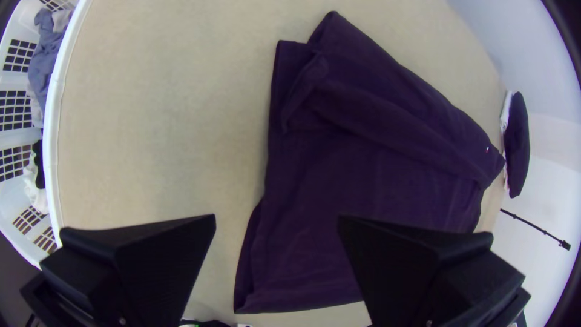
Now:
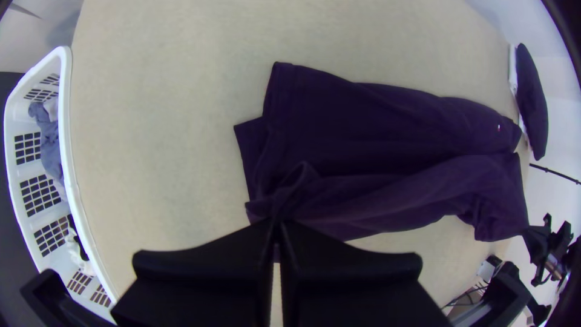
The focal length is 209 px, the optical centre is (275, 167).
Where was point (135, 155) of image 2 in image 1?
[152, 56]
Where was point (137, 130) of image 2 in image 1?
[165, 31]
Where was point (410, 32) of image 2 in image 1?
[432, 43]
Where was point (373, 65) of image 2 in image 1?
[401, 54]
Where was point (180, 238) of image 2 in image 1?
[168, 165]
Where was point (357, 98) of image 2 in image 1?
[388, 71]
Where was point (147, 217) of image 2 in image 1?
[136, 131]
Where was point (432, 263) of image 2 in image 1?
hidden
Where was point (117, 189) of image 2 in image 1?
[112, 92]
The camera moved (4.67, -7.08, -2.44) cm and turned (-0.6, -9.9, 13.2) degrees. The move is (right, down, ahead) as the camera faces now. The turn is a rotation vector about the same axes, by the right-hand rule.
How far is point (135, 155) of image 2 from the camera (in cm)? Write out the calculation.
Match in image 1: (152, 56)
Lens distortion: too large to triangulate
Depth ~ 20.3 cm
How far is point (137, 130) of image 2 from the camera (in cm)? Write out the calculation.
Match in image 1: (165, 31)
Lens distortion: too large to triangulate
Depth ~ 19.8 cm
